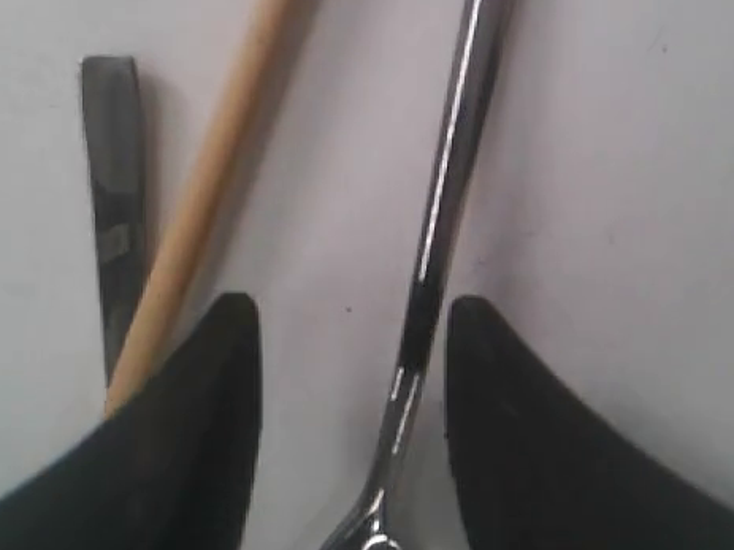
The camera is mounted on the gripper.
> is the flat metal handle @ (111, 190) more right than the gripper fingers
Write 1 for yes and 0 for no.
0
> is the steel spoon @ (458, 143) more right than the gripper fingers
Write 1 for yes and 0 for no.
1
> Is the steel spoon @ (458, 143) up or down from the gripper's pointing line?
Up.
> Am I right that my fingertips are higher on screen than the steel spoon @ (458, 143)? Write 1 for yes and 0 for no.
0.
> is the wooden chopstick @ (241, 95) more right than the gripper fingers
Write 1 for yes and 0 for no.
0
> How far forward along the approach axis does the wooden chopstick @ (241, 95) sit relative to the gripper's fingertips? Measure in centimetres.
3.5 cm.
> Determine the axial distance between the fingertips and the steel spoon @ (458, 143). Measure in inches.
1.2 in.
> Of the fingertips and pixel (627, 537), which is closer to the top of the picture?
The fingertips.
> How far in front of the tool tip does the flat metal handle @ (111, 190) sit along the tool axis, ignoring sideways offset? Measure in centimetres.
3.1 cm.
